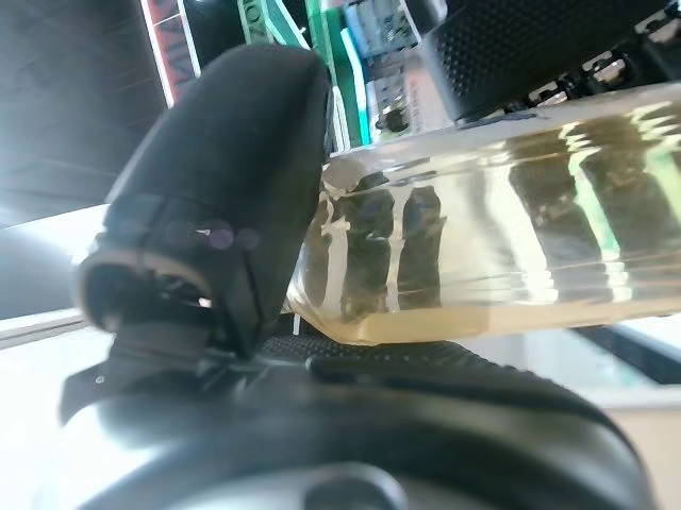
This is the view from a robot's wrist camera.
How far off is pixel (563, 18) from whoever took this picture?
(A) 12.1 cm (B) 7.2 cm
(A) 12.1 cm

